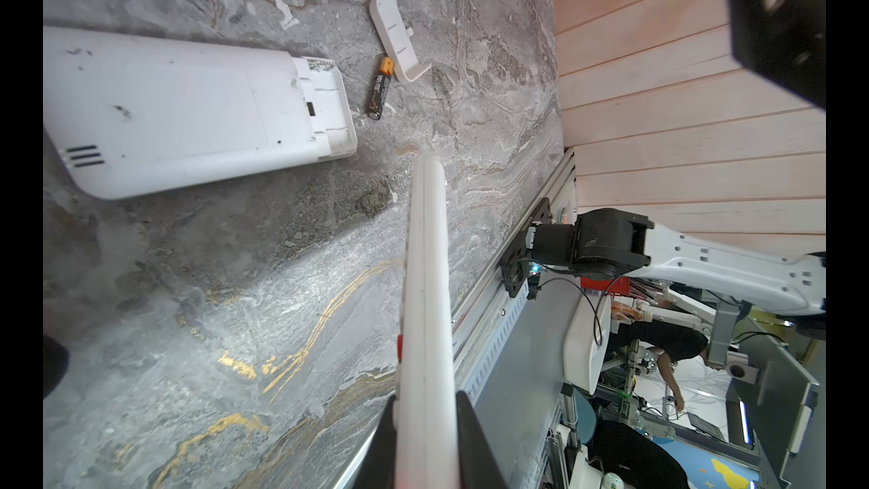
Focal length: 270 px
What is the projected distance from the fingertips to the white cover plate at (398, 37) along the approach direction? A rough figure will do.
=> 205 mm
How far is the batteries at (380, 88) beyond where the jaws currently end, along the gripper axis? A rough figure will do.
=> 167 mm
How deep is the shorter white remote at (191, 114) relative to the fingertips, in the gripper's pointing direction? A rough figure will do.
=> 68 mm
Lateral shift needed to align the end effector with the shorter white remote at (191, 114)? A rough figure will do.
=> left by 97 mm
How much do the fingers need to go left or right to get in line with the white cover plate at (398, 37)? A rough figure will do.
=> left by 18 mm
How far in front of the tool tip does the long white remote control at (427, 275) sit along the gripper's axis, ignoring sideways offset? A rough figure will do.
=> 25 mm
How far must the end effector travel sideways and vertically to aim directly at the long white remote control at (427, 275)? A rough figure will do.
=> right by 1 mm; up by 35 mm
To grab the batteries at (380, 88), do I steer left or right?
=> left
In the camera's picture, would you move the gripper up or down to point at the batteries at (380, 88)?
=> up
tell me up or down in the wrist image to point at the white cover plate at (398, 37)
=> up
